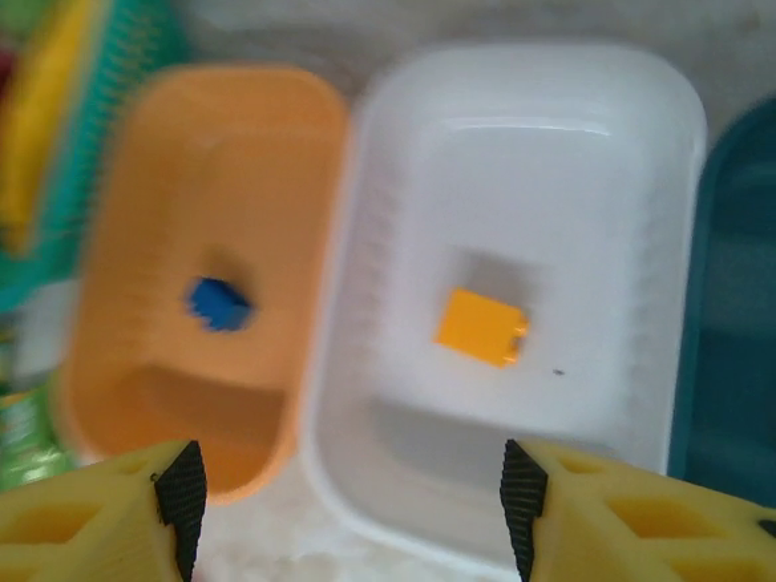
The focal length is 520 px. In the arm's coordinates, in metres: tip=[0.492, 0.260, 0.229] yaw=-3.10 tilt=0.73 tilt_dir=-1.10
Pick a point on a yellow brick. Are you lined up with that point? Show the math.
Yellow brick: at (483, 324)
Spot straight below the gripper: (484, 403)
Gap right in the image ≈ 0.004 m
Gap up in the image ≈ 0.041 m
Image right, in the arm's axes = (cos(yaw), sin(yaw)) = (cos(-3.10), sin(-3.10)) = (-0.999, -0.042)
Image up, in the arm's axes = (-sin(yaw), cos(yaw)) = (0.042, -0.999)
Move = gap right · image right + gap up · image up = 0.004 · (-0.999, -0.042) + 0.041 · (0.042, -0.999) = (-0.002, -0.041) m
New position = tip + move = (0.492, 0.260) + (-0.002, -0.041) = (0.490, 0.219) m
Distance to move = √((-0.002)² + (-0.041)²) = 0.041 m
Lined up (within 0.02 m)? 0.041 ≥ 0.02, so no
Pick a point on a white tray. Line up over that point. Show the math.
White tray: at (590, 184)
Spot straight below the gripper: (484, 403)
Gap right in the image ≈ 0.064 m
Gap up in the image ≈ 0.120 m
Image right, in the arm's axes = (cos(yaw), sin(yaw)) = (cos(-3.10), sin(-3.10)) = (-0.999, -0.042)
Image up, in the arm's axes = (-sin(yaw), cos(yaw)) = (0.042, -0.999)
Move = gap right · image right + gap up · image up = 0.064 · (-0.999, -0.042) + 0.120 · (0.042, -0.999) = (-0.059, -0.123) m
New position = tip + move = (0.492, 0.260) + (-0.059, -0.123) = (0.433, 0.137) m
Distance to move = √((-0.059)² + (-0.123)²) = 0.136 m
Lined up before the move (within 0.02 m)? 0.136 ≥ 0.02, so no
